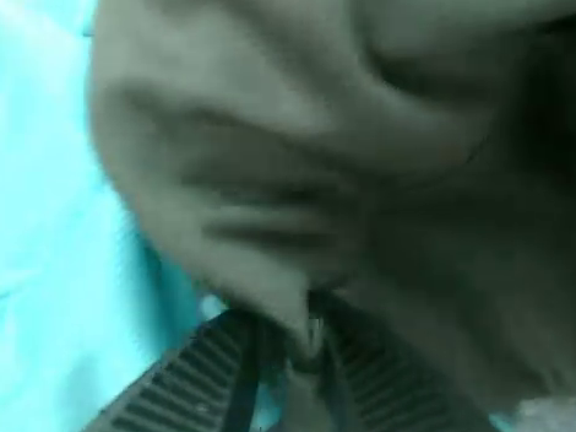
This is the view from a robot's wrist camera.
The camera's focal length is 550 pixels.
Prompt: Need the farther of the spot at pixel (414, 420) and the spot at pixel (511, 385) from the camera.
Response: The spot at pixel (511, 385)

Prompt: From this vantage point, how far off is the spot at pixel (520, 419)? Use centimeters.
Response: 17.2 cm

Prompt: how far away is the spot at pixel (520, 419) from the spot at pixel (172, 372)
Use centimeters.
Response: 12.4 cm

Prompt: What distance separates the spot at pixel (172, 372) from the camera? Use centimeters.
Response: 9.9 cm

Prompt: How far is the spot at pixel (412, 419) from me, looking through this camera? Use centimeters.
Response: 8.5 cm

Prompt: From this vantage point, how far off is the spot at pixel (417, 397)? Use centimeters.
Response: 8.9 cm

